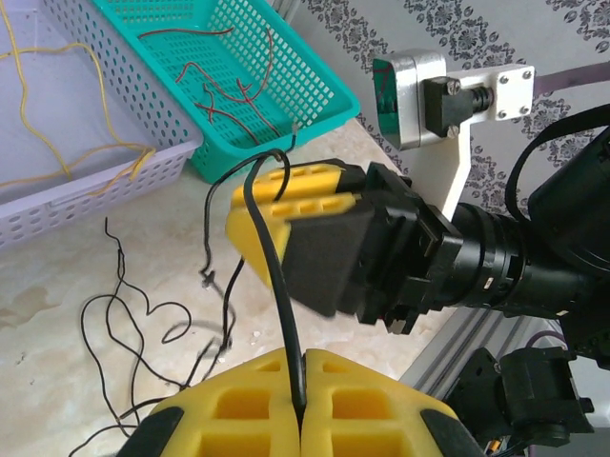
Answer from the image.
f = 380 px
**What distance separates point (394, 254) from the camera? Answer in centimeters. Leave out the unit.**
17.6

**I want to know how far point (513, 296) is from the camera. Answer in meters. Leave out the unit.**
0.199

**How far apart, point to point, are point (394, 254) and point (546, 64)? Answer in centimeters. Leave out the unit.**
55.6

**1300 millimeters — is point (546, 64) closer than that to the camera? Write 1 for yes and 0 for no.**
1

